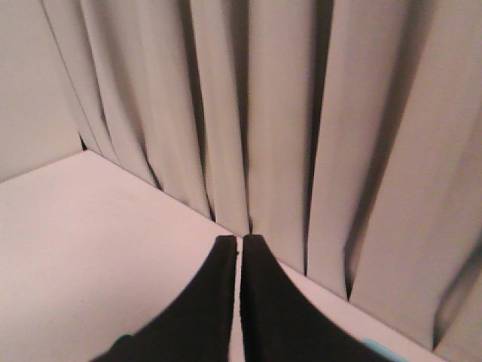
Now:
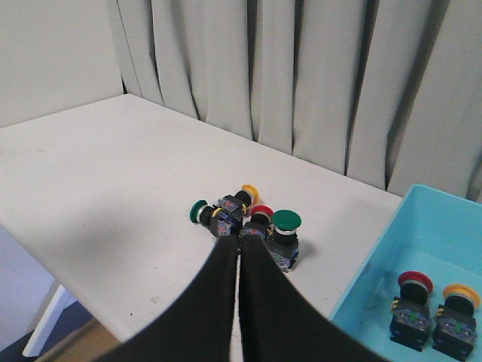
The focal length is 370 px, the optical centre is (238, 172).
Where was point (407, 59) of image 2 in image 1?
[360, 173]
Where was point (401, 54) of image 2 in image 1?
[353, 168]
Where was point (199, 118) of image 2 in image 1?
[157, 186]
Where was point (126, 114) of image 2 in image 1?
[77, 181]
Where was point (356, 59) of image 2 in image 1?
[306, 162]
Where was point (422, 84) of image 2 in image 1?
[378, 205]
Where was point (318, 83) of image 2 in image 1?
[268, 179]
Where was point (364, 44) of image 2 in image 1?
[315, 145]
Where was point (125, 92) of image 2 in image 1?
[84, 148]
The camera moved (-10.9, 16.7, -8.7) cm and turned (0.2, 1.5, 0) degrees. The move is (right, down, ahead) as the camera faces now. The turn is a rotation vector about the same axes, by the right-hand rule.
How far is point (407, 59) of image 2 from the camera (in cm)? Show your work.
Same point in image 1: (360, 173)
Lens distortion: small
Corrected for the turn = (360, 173) rotated by (-0.2, -1.5, 0) degrees = (349, 174)
Disparity in y = 174 - 59 = 115 px
Pixels from centre = 174 - 172 = 2 px
Depth = (focal length × move down - pixels from centre × move ahead) / disparity = (370 × 16.7 - 2 × (-8.7)) / 115 = (6179 - (-17.4)) / 115 = 6196.4 / 115 = 53.9 cm
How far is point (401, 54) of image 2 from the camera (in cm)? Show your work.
Same point in image 1: (353, 168)
Lens distortion: small
Corrected for the turn = (353, 168) rotated by (-0.2, -1.5, 0) degrees = (342, 169)
Disparity in y = 169 - 54 = 115 px
Pixels from centre = 169 - 172 = -3 px
Depth = (focal length × move down - pixels from centre × move ahead) / disparity = (370 × 16.7 - (-3) × (-8.7)) / 115 = (6179 - 26.1) / 115 = 6152.9 / 115 = 53.5 cm
